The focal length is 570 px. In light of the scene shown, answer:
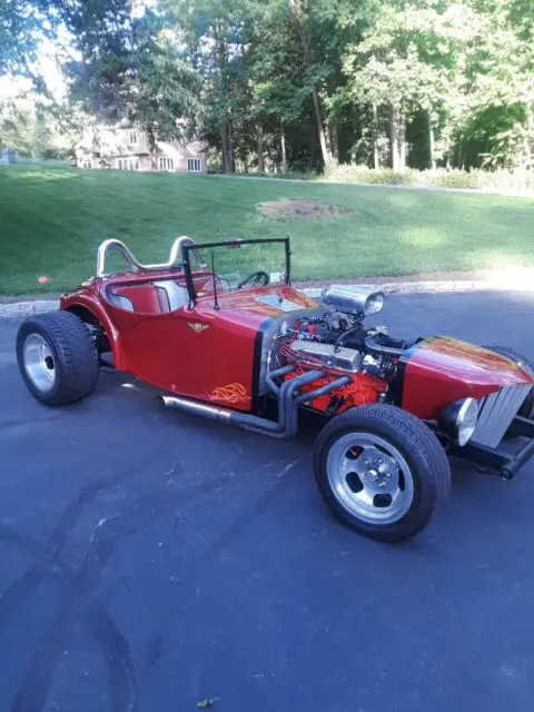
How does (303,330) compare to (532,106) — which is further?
(532,106)

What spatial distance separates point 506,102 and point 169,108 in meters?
24.1

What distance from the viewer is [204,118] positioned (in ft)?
42.2

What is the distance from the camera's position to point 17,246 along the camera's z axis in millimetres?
12055

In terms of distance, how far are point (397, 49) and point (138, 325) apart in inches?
1285

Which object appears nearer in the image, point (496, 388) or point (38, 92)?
point (496, 388)

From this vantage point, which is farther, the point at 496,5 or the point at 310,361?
the point at 496,5

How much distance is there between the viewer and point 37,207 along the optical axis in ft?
50.7

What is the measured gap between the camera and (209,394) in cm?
412

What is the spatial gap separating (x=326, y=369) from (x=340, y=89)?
3495 cm

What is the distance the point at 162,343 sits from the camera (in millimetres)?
4320

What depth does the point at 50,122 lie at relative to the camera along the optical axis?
11.1 meters

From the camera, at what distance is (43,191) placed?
17.5 metres

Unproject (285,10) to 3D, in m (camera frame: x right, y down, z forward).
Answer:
(0.98, -18.51, 30.78)

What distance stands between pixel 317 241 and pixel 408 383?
11.1m

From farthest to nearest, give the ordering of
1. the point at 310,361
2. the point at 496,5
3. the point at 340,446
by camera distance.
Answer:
the point at 496,5
the point at 310,361
the point at 340,446

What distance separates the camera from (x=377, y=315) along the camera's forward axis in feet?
26.4

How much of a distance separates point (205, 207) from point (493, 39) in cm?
1855

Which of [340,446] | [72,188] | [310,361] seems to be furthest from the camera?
[72,188]

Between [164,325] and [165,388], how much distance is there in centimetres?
51

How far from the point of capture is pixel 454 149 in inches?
1513

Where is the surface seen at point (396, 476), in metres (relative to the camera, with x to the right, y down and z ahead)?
(0.69, 0.64, 3.05)

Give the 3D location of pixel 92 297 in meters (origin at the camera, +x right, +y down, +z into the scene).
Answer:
(-1.46, -0.49, 4.83)
